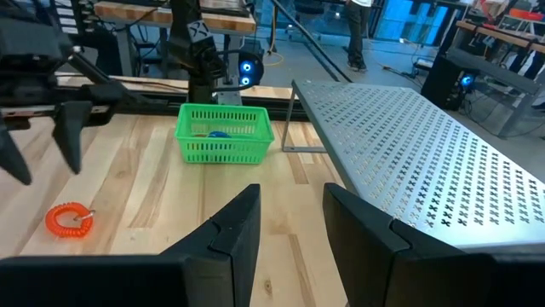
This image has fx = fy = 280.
What's the depth of point <120, 185> in this frame?
(a) 1.362 m
(b) 0.389 m
(c) 0.728 m
=> (b) 0.389 m
Find the distance between point <27, 123> and the camera.
(a) 0.151 m
(b) 0.283 m
=> (b) 0.283 m
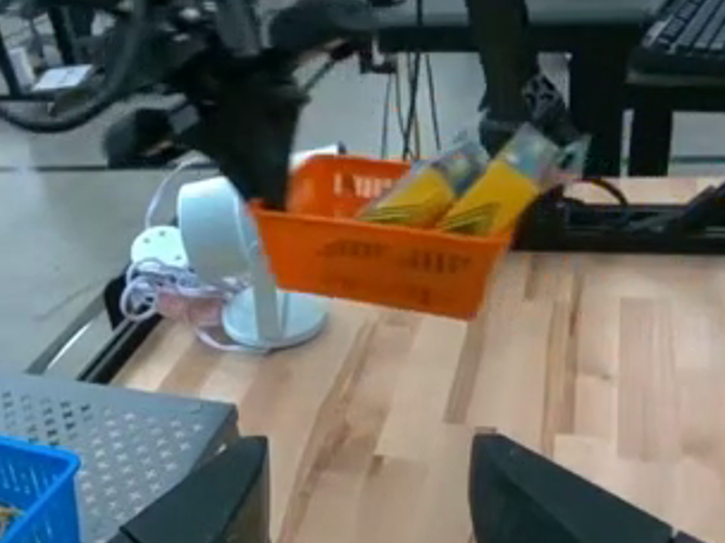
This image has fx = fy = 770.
What's the depth of point <339, 244> in this frame?
(a) 0.200 m
(b) 0.435 m
=> (b) 0.435 m
Find the distance between point <349, 472> and the camera.
(a) 0.901 m
(b) 0.580 m
(c) 1.398 m
(d) 2.171 m
=> (b) 0.580 m
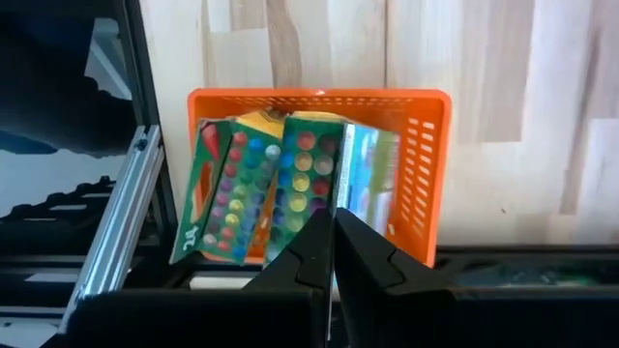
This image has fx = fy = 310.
What's the depth of point <221, 101> in this frame?
(a) 0.198 m
(b) 0.305 m
(c) 0.469 m
=> (a) 0.198 m
Find the distance between point <303, 192> and the camera.
(a) 0.125 m
(b) 0.231 m
=> (a) 0.125 m
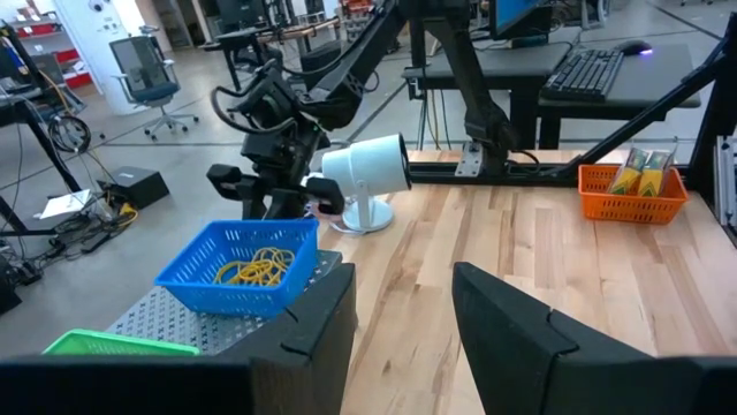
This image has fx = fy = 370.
What's the depth of point <407, 244> in this frame?
(a) 0.253 m
(b) 0.416 m
(c) 0.154 m
(d) 0.686 m
=> (d) 0.686 m
Find the distance between point <147, 133> and the camera.
(a) 7.018 m
(b) 16.149 m
(c) 10.646 m
(d) 4.627 m
=> (d) 4.627 m
